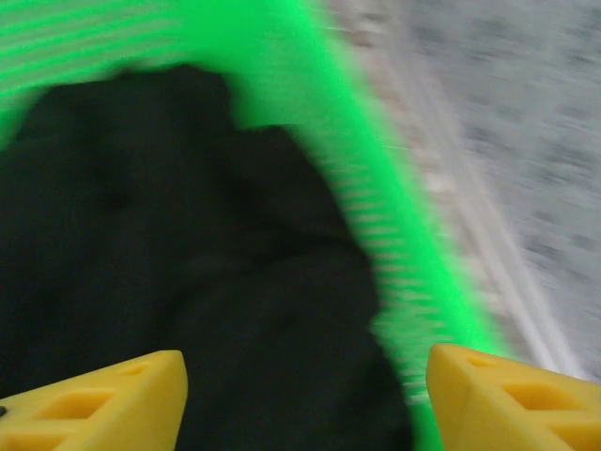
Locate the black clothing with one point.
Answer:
(170, 255)

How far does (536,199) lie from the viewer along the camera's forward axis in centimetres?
29.6

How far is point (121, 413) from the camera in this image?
6.4 cm

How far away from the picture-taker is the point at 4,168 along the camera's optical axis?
193 mm

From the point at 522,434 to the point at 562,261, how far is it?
11.60 inches

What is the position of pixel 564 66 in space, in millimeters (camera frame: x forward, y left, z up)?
(240, -174, 106)

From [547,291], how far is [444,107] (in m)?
0.189

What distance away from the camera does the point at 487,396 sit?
6.6cm

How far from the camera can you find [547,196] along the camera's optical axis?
285mm

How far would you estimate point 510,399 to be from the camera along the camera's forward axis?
0.064 m

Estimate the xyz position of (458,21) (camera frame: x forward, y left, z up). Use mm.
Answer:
(307, -133, 173)

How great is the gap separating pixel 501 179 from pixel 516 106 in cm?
6.5

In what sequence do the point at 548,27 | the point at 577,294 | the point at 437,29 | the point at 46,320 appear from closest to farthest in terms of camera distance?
the point at 46,320
the point at 548,27
the point at 577,294
the point at 437,29

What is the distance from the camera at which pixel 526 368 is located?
0.075 meters

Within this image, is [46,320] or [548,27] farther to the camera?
[548,27]

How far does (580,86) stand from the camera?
0.773ft

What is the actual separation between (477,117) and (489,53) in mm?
54

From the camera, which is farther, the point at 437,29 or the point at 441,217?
the point at 437,29
